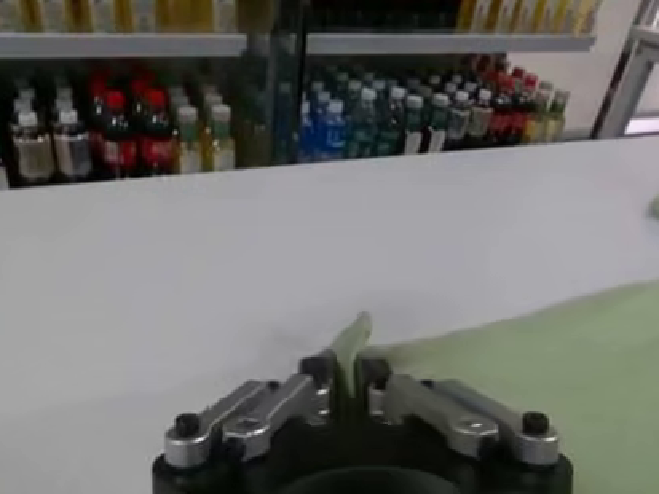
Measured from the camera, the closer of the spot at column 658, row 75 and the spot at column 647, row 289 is the spot at column 647, row 289.
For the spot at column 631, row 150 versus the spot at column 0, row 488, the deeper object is the spot at column 631, row 150.
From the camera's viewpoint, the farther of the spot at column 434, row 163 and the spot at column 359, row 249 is the spot at column 434, row 163.
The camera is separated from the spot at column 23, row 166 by 0.94 metres.
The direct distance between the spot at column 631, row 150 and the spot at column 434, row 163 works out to 0.22 metres.
